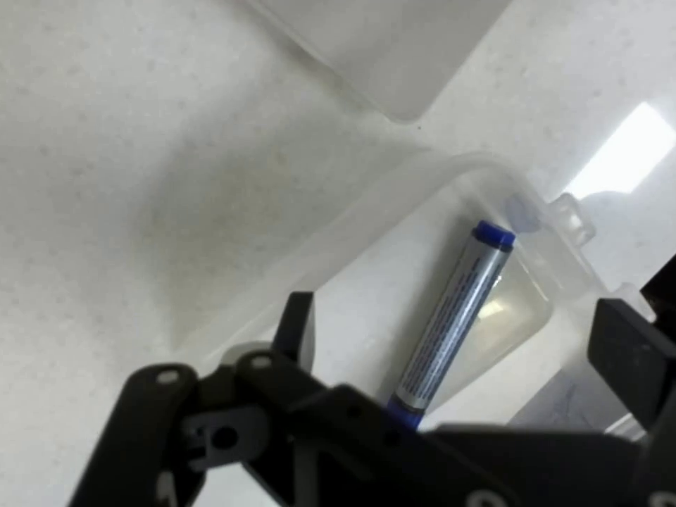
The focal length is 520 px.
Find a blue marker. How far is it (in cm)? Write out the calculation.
Position in the image: (452, 323)
Edges: (433, 314), (467, 331)
Size in pixels = √((467 − 433)² + (331 − 314)²) = 38 px
True size ≈ 1.7 cm
Distance from the camera = focal length × true size / size in pixels = 520 × 1.7 / 38 = 23.3 cm
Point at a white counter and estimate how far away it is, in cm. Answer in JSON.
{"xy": [12, 211], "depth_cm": 21.8}
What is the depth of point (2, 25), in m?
0.197
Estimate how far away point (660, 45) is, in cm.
21.7
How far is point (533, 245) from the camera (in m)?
0.239
